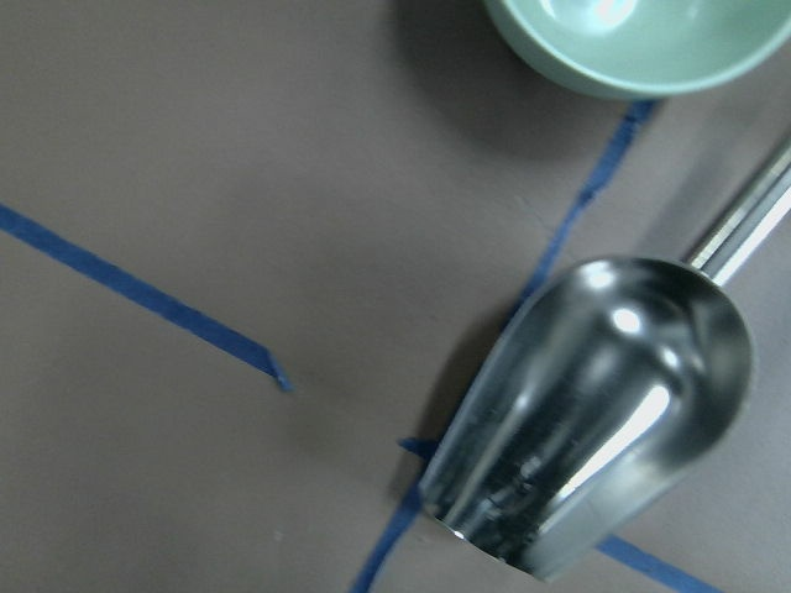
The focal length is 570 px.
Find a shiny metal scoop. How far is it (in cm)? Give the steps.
Location: (593, 409)
Edges: (566, 272), (705, 451)
Span in pixels = sqrt((705 - 566)**2 + (451 - 272)**2) = 227 px
True span ~ 9.0 cm
Distance from the camera = focal length * true span / span in pixels = 570 * 9.0 / 227 = 22.6 cm
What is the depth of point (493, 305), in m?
0.261
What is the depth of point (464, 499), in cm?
24.4
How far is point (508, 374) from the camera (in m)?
0.236
